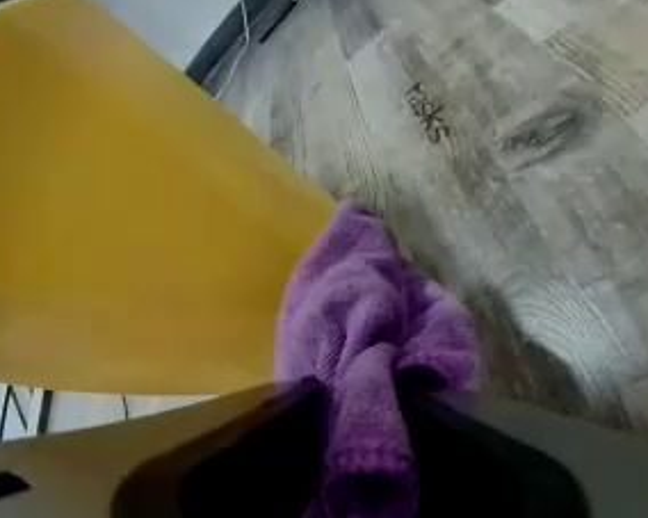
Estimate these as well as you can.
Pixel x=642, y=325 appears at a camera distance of 146 millimeters.
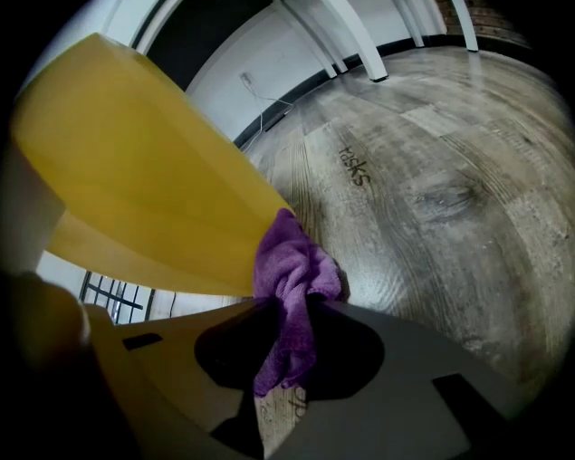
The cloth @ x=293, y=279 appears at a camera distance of 105 millimeters.
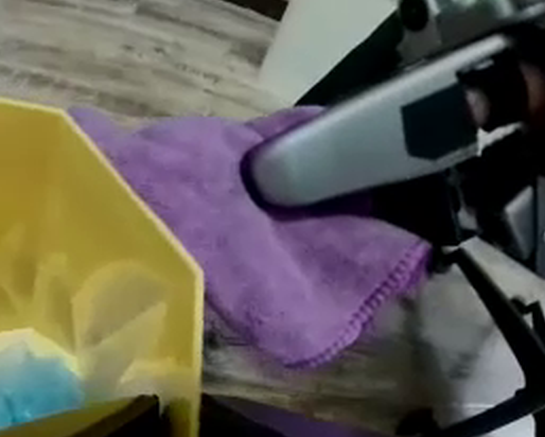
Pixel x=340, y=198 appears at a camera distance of 118 millimeters.
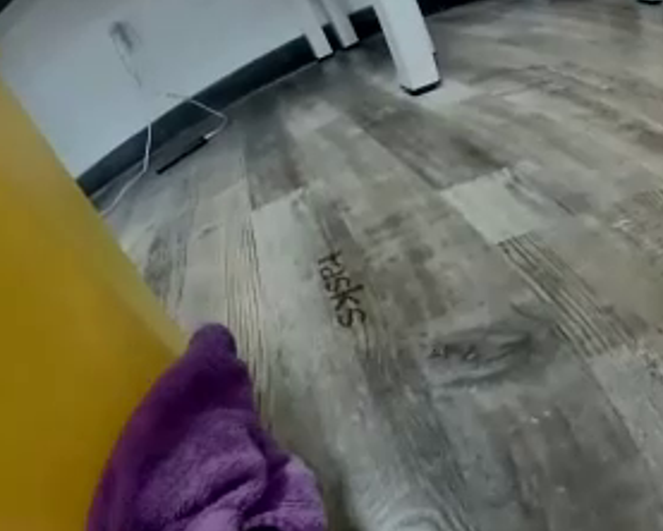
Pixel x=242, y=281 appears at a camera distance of 384 millimeters.
